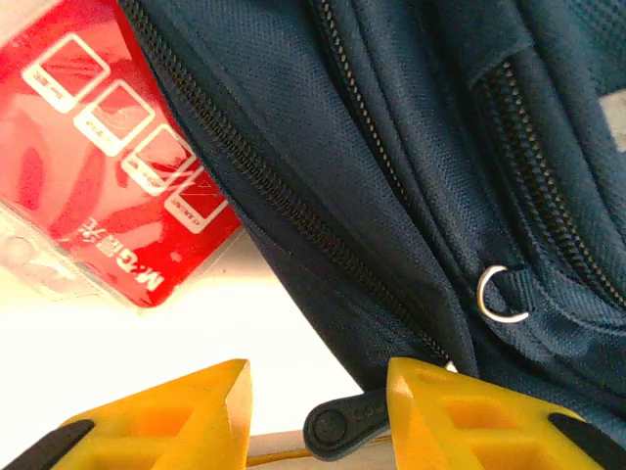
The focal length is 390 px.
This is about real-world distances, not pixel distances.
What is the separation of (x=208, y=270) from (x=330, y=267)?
56mm

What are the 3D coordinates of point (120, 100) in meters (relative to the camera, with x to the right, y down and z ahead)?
(-0.057, -0.039, 0.112)

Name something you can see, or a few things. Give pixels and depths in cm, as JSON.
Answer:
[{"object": "red packet", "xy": [108, 186], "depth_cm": 11.4}]

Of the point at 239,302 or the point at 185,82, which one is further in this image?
the point at 239,302

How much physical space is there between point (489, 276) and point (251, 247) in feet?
0.264

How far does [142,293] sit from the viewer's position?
12.0 centimetres

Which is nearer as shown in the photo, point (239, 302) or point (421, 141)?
point (421, 141)

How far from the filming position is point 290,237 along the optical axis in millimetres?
89

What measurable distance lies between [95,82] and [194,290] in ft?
0.226

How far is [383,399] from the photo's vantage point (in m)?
0.090

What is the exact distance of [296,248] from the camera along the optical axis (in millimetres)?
90

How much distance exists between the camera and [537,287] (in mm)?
76

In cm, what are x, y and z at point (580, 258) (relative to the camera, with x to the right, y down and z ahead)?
(4.9, 0.5, 7.0)

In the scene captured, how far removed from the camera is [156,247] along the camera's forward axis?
0.392ft

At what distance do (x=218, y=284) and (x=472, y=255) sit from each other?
85 mm

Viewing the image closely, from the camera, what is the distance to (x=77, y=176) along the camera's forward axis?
0.112 metres

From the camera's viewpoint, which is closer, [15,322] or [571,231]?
[571,231]

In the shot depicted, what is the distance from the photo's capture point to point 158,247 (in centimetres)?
11.9
